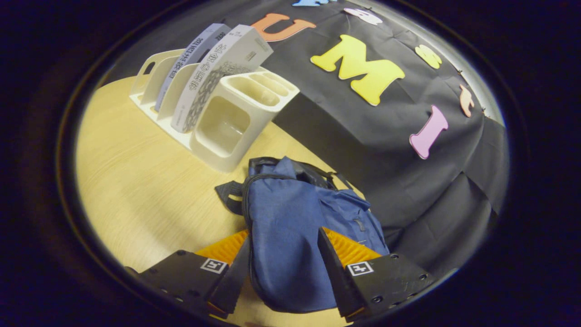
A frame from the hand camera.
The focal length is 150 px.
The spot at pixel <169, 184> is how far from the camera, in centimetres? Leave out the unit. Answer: 16.0
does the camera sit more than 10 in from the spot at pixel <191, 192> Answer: no
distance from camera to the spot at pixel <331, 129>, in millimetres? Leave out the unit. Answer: 575
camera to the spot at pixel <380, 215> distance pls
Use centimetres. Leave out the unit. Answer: 68.7
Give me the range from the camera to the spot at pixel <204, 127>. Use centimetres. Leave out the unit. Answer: 22.1
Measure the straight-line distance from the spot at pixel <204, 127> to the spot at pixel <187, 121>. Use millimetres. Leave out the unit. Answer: 47
